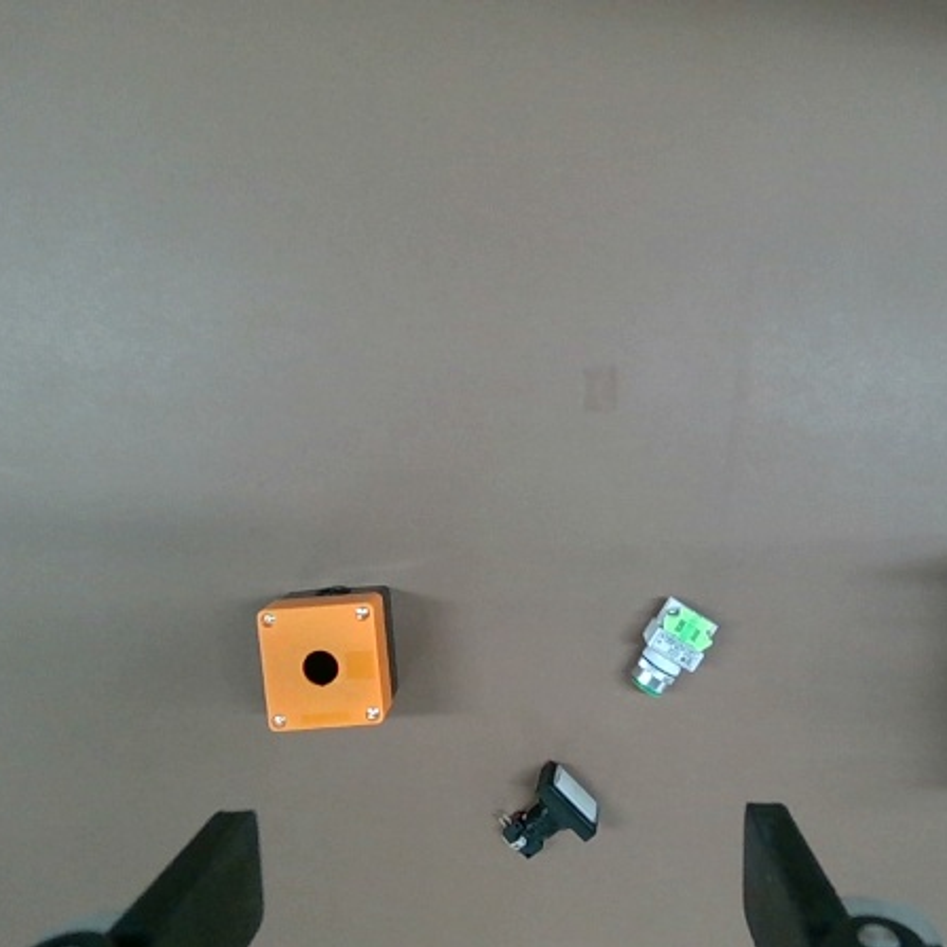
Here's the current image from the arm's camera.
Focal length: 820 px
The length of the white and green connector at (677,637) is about 6.3 cm.
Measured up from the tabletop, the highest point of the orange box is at 6.3 cm.
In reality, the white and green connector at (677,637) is 4.1 cm wide.
